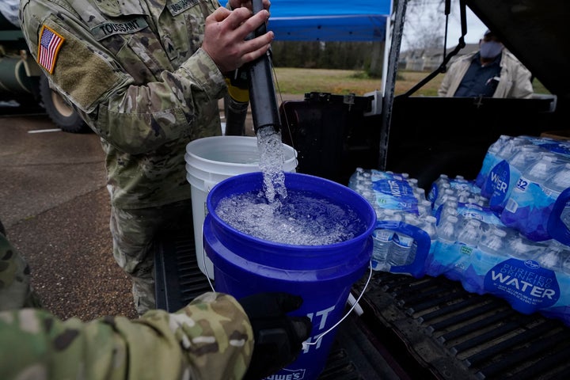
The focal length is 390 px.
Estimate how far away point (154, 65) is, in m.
0.892
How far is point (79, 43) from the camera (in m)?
0.751
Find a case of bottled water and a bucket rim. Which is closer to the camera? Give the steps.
Case of bottled water: at (397, 220), depth: about 107.0 cm
Bucket rim: at (293, 245), depth: about 58.5 cm
Depths: 58.5 < 107.0
Closer to the camera: bucket rim
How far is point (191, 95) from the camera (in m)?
0.802
